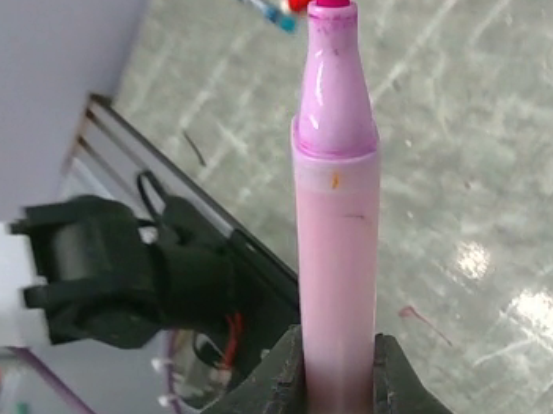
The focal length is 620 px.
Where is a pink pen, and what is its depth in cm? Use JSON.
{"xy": [336, 140], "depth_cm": 9.4}
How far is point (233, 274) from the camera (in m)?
0.457
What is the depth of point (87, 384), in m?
0.612
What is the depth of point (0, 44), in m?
0.552
